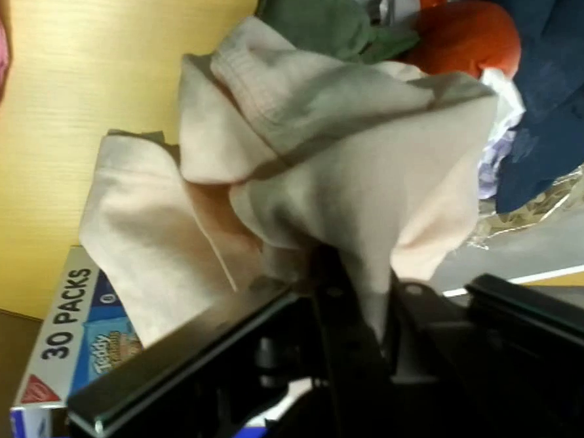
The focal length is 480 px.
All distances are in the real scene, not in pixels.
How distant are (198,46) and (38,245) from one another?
0.947 ft

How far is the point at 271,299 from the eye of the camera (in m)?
0.12

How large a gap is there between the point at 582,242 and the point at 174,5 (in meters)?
0.51

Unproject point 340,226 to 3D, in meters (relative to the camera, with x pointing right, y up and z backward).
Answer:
(0.014, -0.002, -0.145)

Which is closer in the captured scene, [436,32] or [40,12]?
[436,32]

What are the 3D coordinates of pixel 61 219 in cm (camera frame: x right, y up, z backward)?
(-25.7, -0.1, -52.6)

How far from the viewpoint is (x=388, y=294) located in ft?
0.45

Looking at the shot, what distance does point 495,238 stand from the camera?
58.6 centimetres

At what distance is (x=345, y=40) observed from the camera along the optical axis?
0.32 m

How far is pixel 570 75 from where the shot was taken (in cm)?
38.3

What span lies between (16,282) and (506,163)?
0.54 meters

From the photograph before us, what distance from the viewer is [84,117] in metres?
0.48

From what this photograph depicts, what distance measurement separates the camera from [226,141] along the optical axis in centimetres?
16.4

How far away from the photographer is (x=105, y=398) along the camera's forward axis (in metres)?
0.09

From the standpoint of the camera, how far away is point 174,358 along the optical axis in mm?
97

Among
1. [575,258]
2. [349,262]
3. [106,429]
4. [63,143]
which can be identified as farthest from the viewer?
[575,258]

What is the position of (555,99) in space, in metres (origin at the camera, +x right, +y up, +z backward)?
(0.207, 0.094, -0.391)

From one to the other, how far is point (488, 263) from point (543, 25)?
11.14 inches

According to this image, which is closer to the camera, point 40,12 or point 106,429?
point 106,429

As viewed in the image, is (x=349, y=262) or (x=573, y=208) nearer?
(x=349, y=262)

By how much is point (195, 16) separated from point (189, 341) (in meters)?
0.42

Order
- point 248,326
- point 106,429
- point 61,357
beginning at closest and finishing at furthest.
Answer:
point 106,429, point 248,326, point 61,357

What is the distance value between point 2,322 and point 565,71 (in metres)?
0.62
